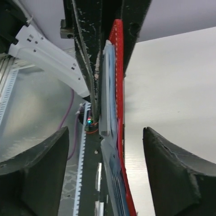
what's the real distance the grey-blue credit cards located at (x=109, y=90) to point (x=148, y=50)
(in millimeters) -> 597 mm
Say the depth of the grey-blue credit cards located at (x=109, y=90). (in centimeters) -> 12 cm
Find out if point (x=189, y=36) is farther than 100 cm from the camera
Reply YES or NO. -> NO
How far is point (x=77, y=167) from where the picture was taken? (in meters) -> 0.54 m
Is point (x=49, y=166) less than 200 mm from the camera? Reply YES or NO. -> YES
